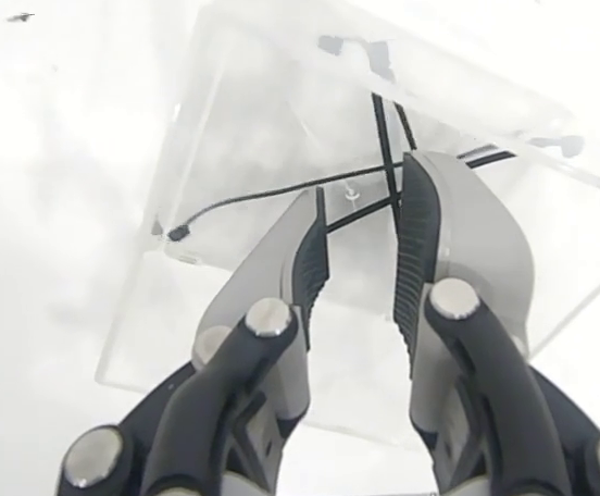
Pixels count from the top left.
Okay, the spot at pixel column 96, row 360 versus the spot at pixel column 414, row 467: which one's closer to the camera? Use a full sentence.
Of the spot at pixel column 96, row 360 and the spot at pixel column 414, row 467, the lower depth value goes to the spot at pixel column 96, row 360.
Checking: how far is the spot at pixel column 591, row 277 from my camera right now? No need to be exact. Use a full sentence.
From where the picture was taken, the spot at pixel column 591, row 277 is about 153 mm away.
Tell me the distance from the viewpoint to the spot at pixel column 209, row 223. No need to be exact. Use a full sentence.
The range from the camera to the spot at pixel column 209, row 223 is 146 mm.
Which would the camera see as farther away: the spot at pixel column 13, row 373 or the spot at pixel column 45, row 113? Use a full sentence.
Looking at the spot at pixel column 13, row 373 and the spot at pixel column 45, row 113, the one further back is the spot at pixel column 13, row 373.
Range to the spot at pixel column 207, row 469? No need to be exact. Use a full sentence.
In camera coordinates, the spot at pixel column 207, row 469 has a depth of 69 mm.
